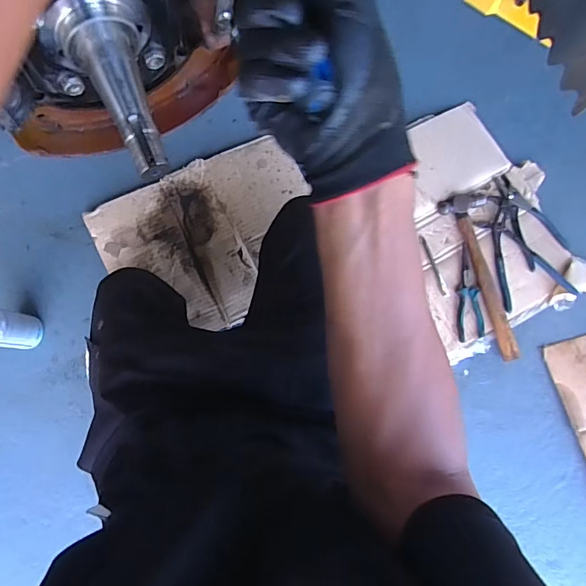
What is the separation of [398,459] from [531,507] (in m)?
0.733

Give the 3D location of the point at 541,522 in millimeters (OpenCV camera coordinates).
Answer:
(477, 443, 867)

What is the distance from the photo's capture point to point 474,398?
909 mm

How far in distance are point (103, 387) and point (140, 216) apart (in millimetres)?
422

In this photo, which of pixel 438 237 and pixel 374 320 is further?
pixel 438 237

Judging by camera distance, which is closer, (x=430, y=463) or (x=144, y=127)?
(x=430, y=463)

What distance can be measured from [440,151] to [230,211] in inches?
18.02

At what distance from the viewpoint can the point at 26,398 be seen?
0.820 metres

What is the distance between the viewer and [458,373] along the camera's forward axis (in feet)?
3.018

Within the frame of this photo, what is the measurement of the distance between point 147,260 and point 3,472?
18.79 inches

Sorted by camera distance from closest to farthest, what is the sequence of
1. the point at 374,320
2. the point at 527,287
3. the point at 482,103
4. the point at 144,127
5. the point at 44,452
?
the point at 374,320 < the point at 144,127 < the point at 44,452 < the point at 527,287 < the point at 482,103

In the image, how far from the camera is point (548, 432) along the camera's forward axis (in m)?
0.895

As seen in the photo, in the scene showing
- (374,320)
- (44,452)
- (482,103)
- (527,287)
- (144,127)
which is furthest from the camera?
(482,103)

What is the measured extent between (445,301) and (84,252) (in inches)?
29.06

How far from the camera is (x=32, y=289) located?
0.851 meters

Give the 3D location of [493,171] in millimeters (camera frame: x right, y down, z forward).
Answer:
(418, -253, 967)

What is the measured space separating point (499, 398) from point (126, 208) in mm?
840

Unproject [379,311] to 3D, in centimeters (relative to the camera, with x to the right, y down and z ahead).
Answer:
(5.7, 1.3, 30.0)

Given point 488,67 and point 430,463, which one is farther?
point 488,67

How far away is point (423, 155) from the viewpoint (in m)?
0.944

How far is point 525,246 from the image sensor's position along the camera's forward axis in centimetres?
95.8

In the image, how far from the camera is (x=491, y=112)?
41.27 inches

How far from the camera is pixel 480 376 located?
2.967 feet
